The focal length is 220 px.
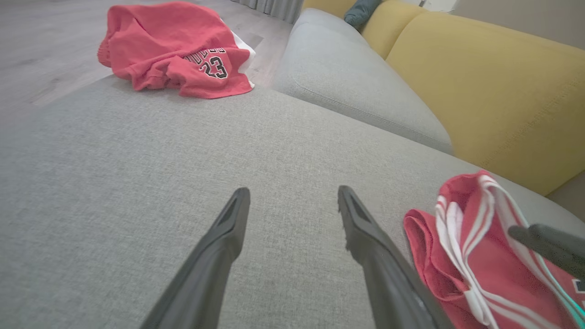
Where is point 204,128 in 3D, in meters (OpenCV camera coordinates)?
(-0.099, -0.052, 0.249)

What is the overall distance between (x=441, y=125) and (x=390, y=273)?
822 mm

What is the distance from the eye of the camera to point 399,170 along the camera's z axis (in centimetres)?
31.0

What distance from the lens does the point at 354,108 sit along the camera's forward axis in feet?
1.935

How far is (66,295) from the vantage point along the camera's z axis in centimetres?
11.8

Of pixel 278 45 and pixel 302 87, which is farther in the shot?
pixel 278 45

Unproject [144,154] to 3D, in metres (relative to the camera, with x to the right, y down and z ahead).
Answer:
(-0.133, -0.018, 0.199)

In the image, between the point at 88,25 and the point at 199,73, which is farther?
the point at 88,25

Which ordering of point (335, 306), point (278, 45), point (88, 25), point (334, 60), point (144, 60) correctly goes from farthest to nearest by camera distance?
point (278, 45) → point (88, 25) → point (334, 60) → point (144, 60) → point (335, 306)

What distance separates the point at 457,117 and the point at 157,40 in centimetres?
86.0

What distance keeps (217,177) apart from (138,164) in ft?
0.219

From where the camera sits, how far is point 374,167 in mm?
295

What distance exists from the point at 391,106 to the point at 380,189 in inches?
18.39

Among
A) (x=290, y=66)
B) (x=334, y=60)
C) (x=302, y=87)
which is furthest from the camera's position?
(x=334, y=60)

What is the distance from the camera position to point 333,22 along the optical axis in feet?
5.590

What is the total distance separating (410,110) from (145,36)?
0.659 m

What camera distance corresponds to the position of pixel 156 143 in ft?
0.697

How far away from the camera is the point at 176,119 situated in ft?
0.808

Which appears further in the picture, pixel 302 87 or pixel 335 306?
pixel 302 87

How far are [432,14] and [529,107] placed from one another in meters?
0.893

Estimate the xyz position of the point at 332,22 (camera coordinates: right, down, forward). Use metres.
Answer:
(0.310, -1.190, 1.713)

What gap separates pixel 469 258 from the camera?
179mm

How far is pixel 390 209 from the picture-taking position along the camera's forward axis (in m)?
0.242
